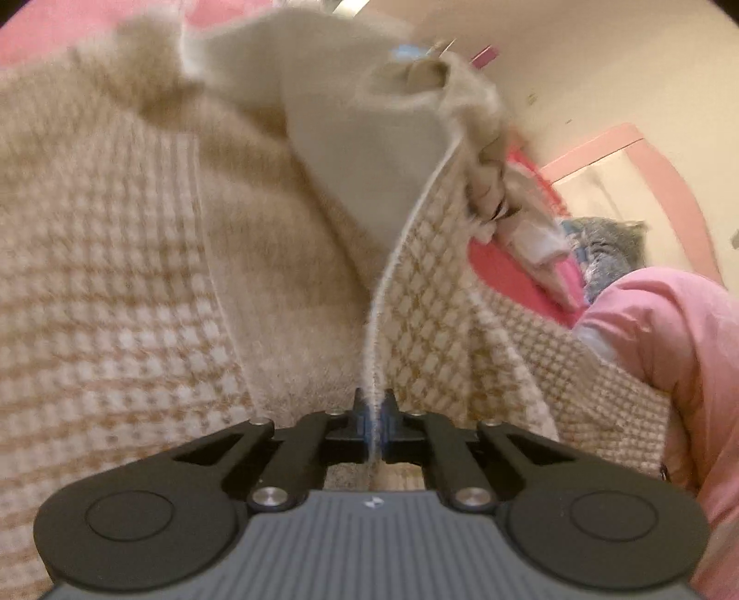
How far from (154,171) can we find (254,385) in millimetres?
131

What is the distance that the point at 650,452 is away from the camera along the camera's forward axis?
0.878 ft

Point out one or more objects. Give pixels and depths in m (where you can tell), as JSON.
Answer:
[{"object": "pink padded garment", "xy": [670, 351]}, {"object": "cream wall", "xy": [578, 69], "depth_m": 1.103}]

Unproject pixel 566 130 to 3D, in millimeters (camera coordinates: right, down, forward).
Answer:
(854, -811, 1166)

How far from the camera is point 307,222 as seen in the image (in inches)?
8.02

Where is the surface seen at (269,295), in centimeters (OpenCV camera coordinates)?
(-5.4, -1.0, 17.3)

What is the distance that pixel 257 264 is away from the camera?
0.174m

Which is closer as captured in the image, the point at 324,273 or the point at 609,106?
the point at 324,273

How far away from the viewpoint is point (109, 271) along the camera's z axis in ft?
0.395

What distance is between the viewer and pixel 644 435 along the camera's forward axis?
0.277m

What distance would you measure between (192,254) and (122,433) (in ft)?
0.302

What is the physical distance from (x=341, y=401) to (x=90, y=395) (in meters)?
0.121

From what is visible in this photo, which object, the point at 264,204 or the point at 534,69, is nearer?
the point at 264,204

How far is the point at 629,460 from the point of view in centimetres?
27.8

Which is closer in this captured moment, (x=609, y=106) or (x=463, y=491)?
(x=463, y=491)

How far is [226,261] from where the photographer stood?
0.536ft

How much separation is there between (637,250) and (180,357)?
4.030 feet

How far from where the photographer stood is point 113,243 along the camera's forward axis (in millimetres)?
125
